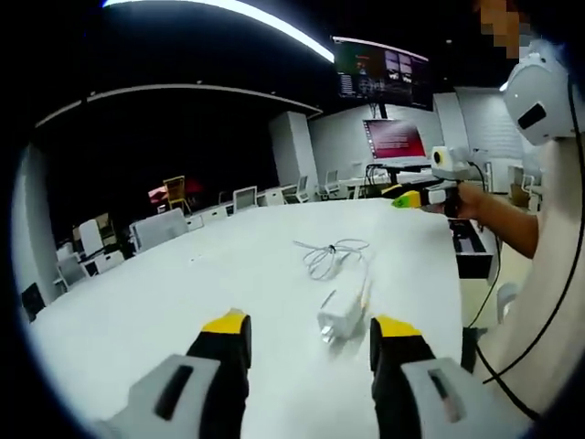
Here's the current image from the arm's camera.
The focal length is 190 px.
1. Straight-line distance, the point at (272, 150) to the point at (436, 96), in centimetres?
419.3
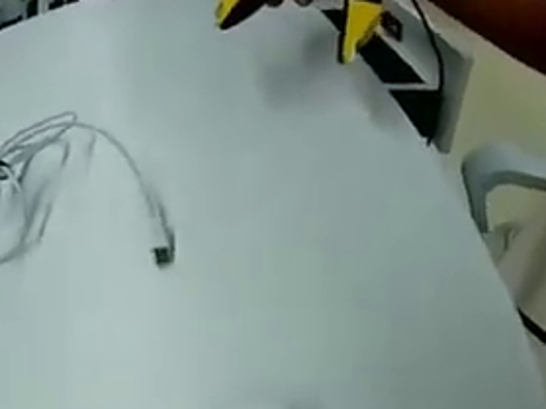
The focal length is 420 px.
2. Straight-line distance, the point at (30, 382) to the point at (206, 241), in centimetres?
10.5
